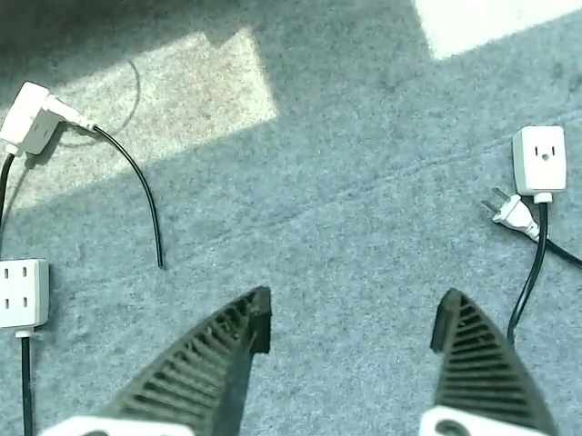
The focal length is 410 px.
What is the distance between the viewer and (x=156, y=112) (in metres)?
0.34

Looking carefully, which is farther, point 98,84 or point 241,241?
point 98,84

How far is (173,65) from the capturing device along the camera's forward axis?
13.54 inches

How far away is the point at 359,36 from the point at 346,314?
0.23 m

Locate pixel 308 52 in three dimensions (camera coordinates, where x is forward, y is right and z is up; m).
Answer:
(0.341, 0.006, 0.138)

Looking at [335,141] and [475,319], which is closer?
[475,319]

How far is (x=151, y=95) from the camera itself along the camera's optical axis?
0.34 metres

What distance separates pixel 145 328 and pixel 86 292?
54 millimetres

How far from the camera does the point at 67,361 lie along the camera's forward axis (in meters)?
0.31

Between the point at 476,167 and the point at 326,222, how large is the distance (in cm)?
12.3

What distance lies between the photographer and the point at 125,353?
30.5cm

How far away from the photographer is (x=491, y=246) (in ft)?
1.01

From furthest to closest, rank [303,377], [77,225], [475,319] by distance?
[77,225] → [303,377] → [475,319]

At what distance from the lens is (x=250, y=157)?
0.33 m

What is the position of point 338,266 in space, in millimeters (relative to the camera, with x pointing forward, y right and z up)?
(309, 28, -36)

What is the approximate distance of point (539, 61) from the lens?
33.1 centimetres

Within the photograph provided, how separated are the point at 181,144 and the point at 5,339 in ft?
0.65

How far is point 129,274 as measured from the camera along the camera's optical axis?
315 mm

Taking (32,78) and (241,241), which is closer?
(241,241)

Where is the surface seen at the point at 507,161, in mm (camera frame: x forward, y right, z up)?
(319, 160, 45)

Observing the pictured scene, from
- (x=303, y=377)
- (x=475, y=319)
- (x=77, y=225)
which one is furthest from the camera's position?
(x=77, y=225)

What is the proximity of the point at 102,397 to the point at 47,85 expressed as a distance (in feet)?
0.84
